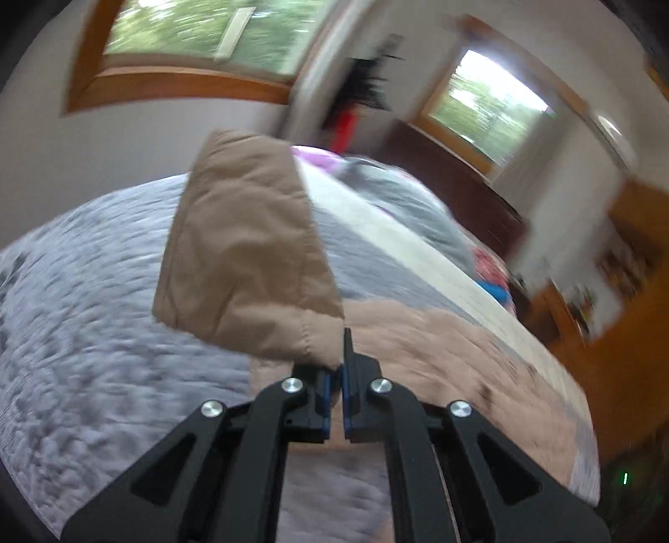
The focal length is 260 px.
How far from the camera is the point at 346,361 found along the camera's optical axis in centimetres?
9.5

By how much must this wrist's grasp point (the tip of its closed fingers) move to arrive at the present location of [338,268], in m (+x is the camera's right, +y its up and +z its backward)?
(0.004, 0.045, -0.283)

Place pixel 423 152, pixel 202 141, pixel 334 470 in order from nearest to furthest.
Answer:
pixel 334 470 → pixel 202 141 → pixel 423 152

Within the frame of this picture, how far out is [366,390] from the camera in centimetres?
7.8

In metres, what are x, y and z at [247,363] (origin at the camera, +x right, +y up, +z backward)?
(-0.088, -0.089, -0.235)

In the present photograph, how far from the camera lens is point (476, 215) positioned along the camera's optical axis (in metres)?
2.328

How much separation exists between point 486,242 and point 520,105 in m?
1.680

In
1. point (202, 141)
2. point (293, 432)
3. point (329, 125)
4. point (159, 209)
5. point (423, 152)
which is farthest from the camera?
point (423, 152)

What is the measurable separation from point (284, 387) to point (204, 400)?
6.62 inches

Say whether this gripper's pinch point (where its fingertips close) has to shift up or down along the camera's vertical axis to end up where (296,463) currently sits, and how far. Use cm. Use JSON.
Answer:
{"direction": "down", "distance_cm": 13.4}

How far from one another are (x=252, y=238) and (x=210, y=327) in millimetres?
42

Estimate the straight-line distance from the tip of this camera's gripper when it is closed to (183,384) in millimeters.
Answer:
163

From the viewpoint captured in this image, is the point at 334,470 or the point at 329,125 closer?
the point at 334,470

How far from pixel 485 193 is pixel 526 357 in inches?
87.60

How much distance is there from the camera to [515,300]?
90.62 inches

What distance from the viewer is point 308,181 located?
62.0 cm

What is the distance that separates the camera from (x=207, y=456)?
0.152 feet

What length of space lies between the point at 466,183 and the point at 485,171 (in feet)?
0.912

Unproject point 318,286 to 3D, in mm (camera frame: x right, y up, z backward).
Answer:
(-7, -5, -107)

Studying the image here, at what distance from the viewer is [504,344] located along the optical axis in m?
0.507

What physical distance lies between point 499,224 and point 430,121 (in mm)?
1294

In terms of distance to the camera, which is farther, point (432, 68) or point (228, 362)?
point (432, 68)

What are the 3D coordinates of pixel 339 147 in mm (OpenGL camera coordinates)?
(33, 1078, -1977)

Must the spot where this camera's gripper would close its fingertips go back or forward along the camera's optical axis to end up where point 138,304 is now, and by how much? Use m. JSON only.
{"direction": "forward", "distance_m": 0.081}

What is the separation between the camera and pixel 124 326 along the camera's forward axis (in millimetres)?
187

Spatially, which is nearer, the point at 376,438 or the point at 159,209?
the point at 376,438

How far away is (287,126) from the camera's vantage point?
1.530 metres
